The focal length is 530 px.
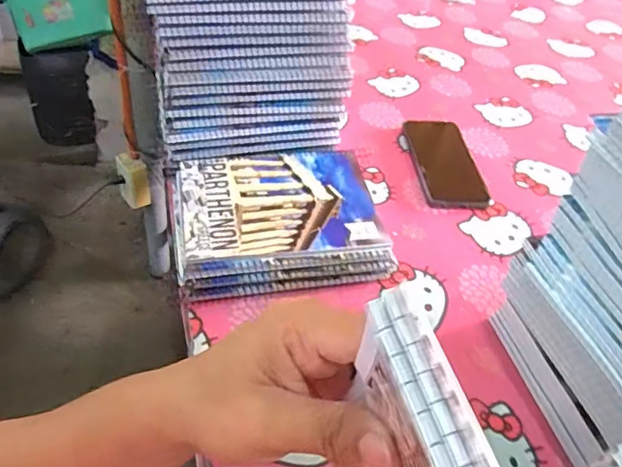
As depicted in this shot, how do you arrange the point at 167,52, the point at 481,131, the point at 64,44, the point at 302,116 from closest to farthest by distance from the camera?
1. the point at 167,52
2. the point at 302,116
3. the point at 481,131
4. the point at 64,44

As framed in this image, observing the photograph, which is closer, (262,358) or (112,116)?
(262,358)

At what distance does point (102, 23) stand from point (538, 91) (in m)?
1.311

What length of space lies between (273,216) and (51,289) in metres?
1.170

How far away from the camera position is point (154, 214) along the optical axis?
131.2 cm

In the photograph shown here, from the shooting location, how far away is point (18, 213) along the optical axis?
1.641 meters

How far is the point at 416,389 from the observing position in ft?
0.379

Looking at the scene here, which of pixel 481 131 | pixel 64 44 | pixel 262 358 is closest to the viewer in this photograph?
pixel 262 358

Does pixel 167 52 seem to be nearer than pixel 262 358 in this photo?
No

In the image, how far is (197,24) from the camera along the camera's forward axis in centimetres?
52.1

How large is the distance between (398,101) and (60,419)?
0.660 m

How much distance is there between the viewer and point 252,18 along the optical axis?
53.0 cm

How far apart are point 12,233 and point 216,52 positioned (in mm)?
1429

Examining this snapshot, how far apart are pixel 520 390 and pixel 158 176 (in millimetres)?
964

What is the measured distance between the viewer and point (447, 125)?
736mm

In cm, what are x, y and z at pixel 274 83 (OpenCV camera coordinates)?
(-4.1, -16.2, 57.0)

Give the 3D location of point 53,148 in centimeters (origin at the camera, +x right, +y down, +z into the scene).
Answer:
(-95.1, -31.3, 188.4)

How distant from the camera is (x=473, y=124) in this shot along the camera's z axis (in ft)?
2.525

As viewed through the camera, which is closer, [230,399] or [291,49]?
[230,399]

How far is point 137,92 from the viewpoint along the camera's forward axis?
1.156m

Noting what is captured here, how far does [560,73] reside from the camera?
3.030 feet

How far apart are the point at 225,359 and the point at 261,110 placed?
414mm

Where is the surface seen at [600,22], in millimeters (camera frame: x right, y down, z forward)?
(574, -423, 1094)
